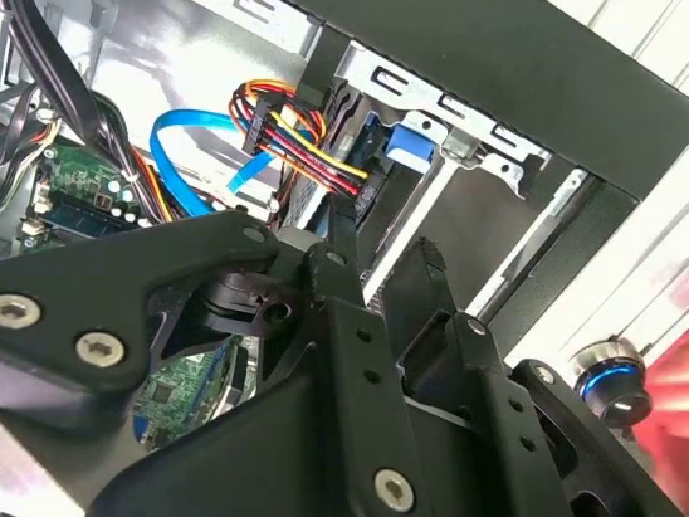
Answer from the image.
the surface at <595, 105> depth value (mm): 166
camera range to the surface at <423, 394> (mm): 115
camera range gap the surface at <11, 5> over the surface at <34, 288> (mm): 108
